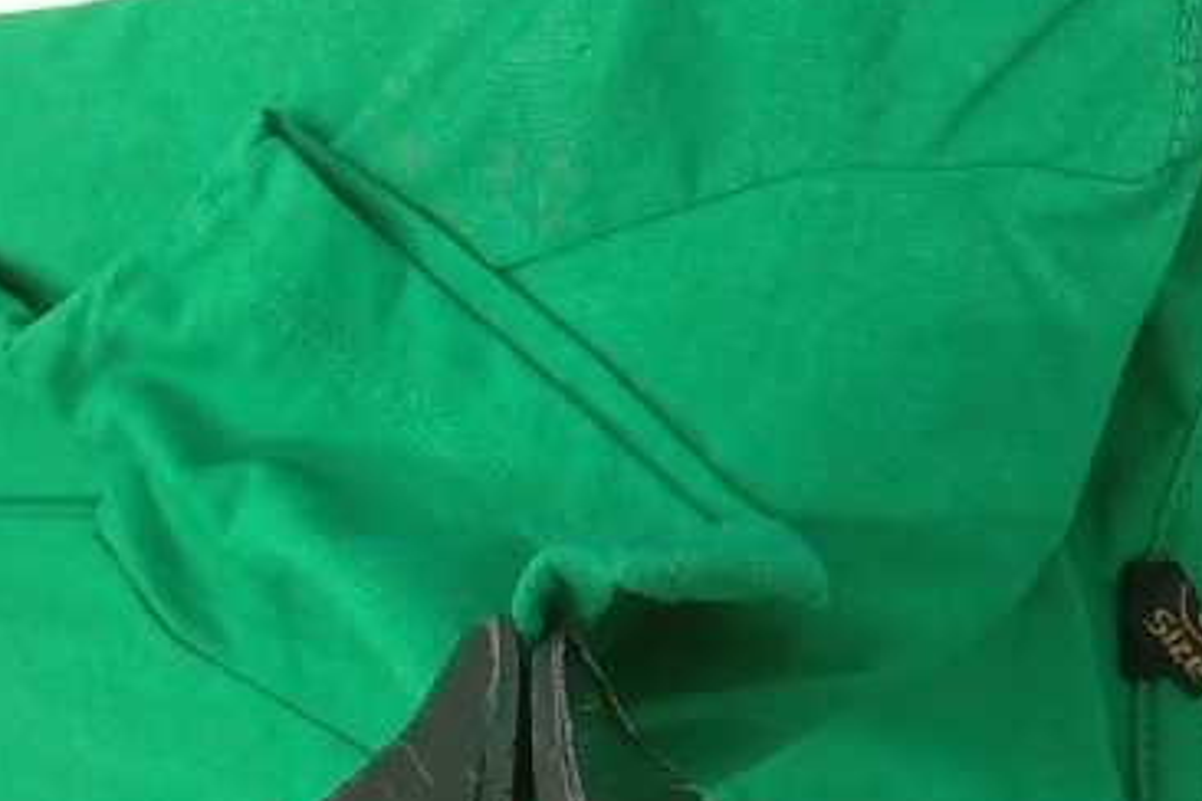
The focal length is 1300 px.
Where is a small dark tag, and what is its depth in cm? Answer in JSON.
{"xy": [1164, 628], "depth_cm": 17.8}
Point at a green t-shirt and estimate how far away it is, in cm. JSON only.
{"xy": [779, 251], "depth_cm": 18.7}
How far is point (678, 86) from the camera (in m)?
0.187
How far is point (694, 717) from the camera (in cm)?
19.5
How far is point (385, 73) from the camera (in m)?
0.213
